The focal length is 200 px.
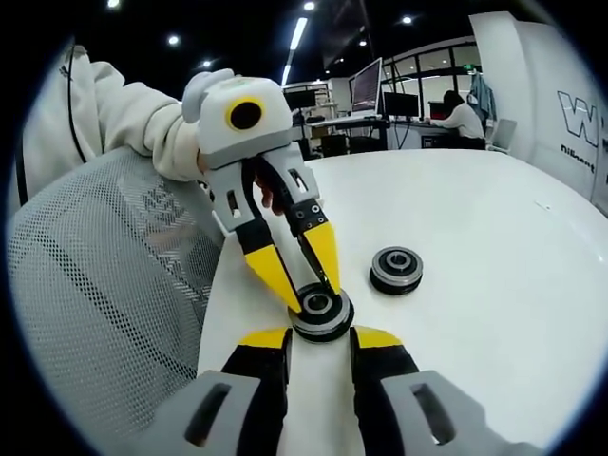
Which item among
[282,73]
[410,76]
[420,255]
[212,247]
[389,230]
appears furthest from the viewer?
[282,73]

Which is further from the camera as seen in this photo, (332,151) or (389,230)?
(332,151)

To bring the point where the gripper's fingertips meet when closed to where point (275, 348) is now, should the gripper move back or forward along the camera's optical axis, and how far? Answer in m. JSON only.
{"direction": "back", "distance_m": 0.043}

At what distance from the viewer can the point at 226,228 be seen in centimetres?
13.0

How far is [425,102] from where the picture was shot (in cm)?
287.0

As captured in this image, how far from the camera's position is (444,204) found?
9.85 inches

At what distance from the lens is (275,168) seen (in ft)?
0.501

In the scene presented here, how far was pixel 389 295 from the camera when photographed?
0.144 m

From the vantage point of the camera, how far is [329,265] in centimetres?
12.9

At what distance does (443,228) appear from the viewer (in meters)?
0.204

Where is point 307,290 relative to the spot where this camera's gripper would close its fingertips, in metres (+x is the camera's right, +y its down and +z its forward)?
(-0.008, -0.023, 0.011)

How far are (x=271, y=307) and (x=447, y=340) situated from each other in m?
0.135

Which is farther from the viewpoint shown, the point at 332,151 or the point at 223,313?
the point at 332,151

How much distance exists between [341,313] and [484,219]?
0.242 meters

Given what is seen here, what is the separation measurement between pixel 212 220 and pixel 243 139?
18.4 centimetres

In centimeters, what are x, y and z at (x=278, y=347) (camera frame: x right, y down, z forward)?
(-1.6, 5.4, 8.4)

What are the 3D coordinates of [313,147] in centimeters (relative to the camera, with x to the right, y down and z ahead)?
(-0.1, -169.2, 370.9)

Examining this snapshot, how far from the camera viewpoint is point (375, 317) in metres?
0.130

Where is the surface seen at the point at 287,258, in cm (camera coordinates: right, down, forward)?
(-2.6, 2.5, 20.2)

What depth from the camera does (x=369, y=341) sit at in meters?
0.085

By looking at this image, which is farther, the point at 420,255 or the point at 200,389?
the point at 420,255

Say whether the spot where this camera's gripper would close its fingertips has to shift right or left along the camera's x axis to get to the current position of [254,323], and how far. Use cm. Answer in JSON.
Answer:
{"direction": "left", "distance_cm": 4.9}

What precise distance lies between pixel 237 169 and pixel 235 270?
10.4 cm

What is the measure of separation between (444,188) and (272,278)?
1.090 ft

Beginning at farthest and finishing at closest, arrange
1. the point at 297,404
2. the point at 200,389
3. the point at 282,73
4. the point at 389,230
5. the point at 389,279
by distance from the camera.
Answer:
the point at 282,73 > the point at 389,230 > the point at 389,279 > the point at 297,404 > the point at 200,389

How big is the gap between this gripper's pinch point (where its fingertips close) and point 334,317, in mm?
16

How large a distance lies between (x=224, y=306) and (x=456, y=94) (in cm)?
242.3
